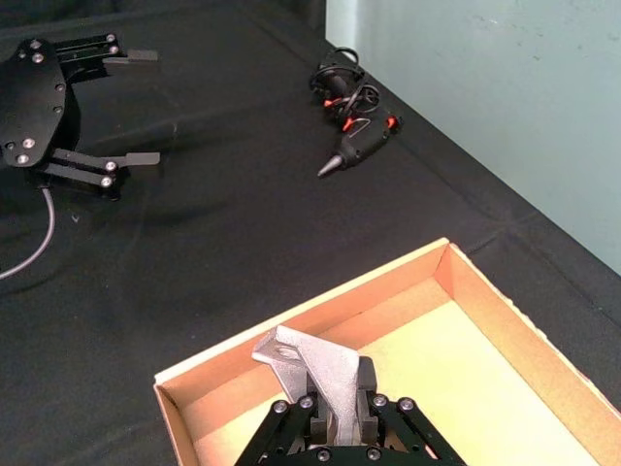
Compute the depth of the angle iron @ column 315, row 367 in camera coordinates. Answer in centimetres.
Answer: 14.9
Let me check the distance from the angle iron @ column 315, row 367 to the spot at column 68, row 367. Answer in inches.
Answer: 7.0
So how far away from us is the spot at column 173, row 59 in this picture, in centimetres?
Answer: 47.9
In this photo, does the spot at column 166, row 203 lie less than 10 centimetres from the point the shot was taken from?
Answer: No
